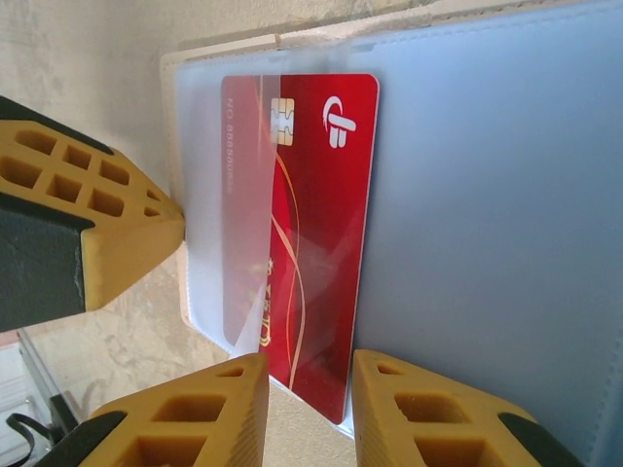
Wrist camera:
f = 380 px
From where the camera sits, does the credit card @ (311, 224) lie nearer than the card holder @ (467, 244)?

No.

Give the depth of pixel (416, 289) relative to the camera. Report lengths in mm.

82 millimetres.

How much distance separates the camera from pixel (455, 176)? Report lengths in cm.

7.3 centimetres.

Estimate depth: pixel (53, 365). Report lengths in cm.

41.5 centimetres.

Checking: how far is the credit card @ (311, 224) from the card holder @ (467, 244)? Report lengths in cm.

3.6 centimetres.

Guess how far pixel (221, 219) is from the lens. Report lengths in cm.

12.4 centimetres.

